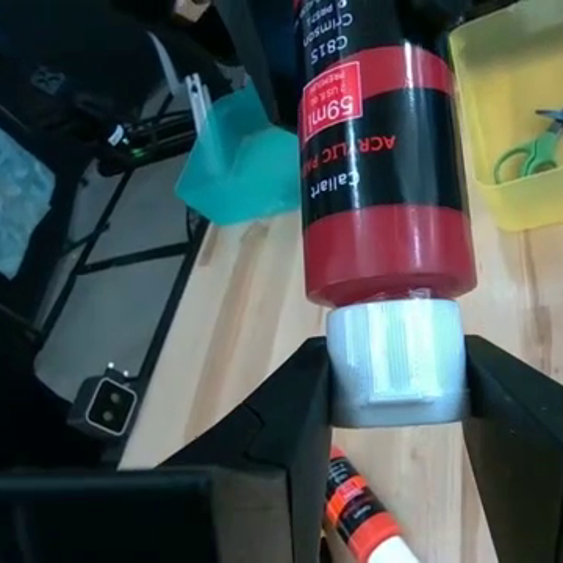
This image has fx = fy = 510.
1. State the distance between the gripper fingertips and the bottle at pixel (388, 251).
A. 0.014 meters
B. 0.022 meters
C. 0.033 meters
C
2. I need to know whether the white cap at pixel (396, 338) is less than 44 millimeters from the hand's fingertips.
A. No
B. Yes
B
